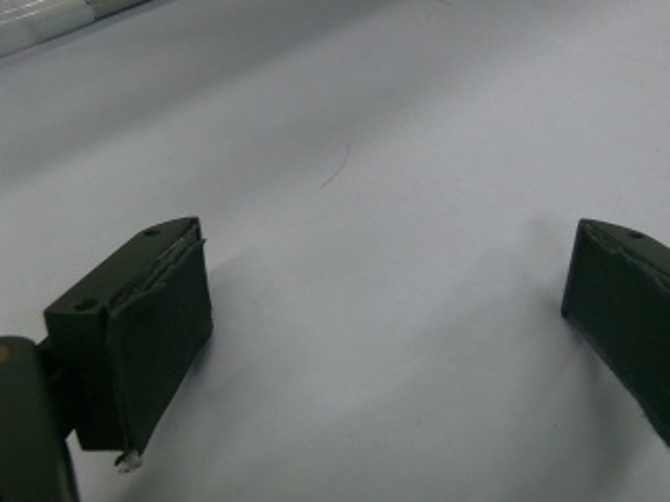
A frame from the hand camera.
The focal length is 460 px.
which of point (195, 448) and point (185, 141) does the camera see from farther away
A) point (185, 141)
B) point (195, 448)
A
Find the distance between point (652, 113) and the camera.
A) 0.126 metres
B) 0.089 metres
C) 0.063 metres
A
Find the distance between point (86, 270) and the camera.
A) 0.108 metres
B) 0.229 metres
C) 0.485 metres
A
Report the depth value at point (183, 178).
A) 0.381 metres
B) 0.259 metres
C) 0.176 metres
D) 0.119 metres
D
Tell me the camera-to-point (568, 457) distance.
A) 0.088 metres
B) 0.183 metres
A
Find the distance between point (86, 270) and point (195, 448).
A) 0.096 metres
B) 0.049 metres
B
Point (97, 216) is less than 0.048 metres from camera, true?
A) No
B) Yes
A
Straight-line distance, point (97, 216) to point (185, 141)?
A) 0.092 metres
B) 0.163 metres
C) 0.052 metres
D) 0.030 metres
D
